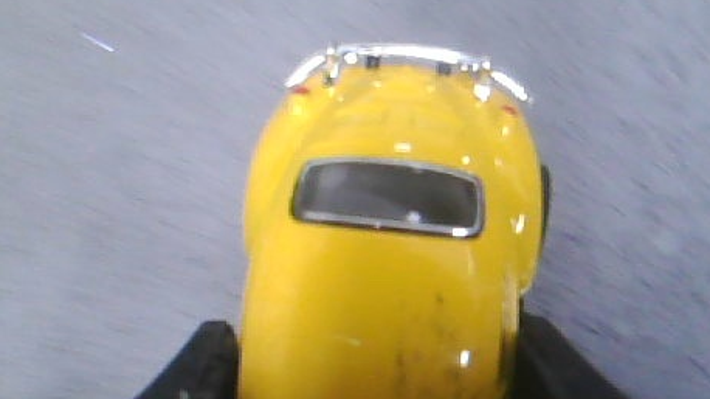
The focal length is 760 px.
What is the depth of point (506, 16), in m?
0.273
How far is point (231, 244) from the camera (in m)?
0.290
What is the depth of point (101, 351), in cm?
29.9
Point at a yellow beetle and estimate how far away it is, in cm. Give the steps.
Position in the image: (397, 196)
Edge pixels: (241, 315), (515, 338)
Apparent size = sqrt((515 - 241)^2 + (338 - 315)^2) = 275 px
True size: about 3.6 cm
Distance from the camera = focal length * true size / apparent size = 760 * 3.6 / 275 = 9.9 cm
